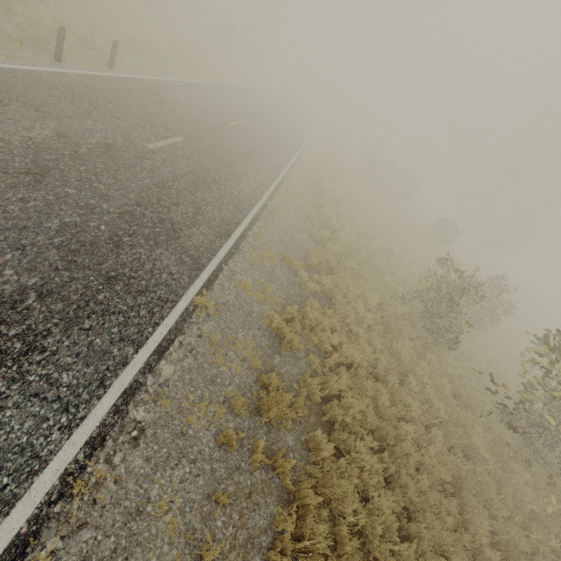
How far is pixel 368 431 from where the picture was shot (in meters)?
6.73

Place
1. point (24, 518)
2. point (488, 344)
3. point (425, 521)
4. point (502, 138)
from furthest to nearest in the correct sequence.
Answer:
point (502, 138), point (488, 344), point (425, 521), point (24, 518)

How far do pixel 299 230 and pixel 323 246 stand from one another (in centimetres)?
126

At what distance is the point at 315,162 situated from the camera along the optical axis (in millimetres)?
20031

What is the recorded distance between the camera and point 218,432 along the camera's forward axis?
456 centimetres

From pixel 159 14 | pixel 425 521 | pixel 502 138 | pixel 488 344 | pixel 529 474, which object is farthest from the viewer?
pixel 502 138

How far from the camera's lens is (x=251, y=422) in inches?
196

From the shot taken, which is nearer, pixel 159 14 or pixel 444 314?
pixel 444 314

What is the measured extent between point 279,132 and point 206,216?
14932mm

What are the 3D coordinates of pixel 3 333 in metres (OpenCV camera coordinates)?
(-3.54, 0.68, 3.59)

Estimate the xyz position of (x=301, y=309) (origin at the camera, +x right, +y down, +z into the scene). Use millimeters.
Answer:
(593, 845, 8070)

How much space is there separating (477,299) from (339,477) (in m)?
9.64

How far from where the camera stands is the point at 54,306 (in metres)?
4.15

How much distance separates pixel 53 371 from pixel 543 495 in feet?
42.6

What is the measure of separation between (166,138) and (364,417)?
10341mm

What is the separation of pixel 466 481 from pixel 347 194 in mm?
17107

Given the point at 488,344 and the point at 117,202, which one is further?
the point at 488,344

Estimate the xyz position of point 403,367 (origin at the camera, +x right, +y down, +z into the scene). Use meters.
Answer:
(3.70, 2.62, 8.43)

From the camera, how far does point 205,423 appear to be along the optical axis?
4531mm

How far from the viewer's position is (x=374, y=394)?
23.6 ft

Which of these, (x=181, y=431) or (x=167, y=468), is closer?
(x=167, y=468)

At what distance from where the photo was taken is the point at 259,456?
441cm
